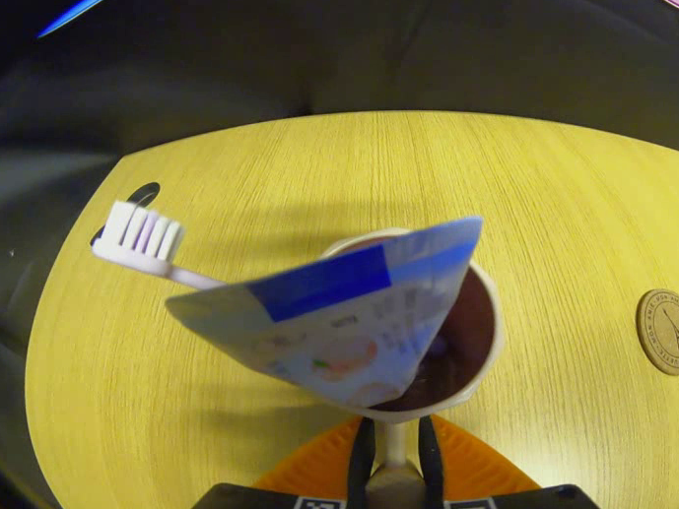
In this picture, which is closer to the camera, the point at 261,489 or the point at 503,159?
the point at 261,489

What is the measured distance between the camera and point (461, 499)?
0.06 m

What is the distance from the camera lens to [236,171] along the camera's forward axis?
0.32 meters

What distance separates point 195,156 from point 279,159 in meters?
0.13

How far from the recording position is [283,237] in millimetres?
256

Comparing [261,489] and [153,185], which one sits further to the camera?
[153,185]

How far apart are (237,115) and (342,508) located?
1.405 ft

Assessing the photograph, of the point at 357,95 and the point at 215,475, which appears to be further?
the point at 357,95

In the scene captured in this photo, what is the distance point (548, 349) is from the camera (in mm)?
169

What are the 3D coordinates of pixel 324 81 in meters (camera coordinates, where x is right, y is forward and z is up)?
(-0.027, 0.309, 0.223)

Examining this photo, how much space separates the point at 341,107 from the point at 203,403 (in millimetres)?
369

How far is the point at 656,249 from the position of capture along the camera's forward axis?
196 mm

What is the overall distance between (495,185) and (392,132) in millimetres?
138

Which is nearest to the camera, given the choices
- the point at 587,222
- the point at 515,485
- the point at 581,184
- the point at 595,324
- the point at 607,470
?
the point at 515,485

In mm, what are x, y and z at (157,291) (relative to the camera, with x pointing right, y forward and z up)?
(-161, 242, -32)

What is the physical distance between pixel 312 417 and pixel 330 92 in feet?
1.19

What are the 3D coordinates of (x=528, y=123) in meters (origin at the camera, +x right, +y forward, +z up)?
(0.236, 0.328, 0.205)

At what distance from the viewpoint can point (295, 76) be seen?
11.85 inches

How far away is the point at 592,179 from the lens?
26.0cm

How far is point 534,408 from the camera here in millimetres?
147

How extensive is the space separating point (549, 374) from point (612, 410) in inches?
2.54

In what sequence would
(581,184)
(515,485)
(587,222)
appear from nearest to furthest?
1. (515,485)
2. (587,222)
3. (581,184)

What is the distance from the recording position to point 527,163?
281 millimetres
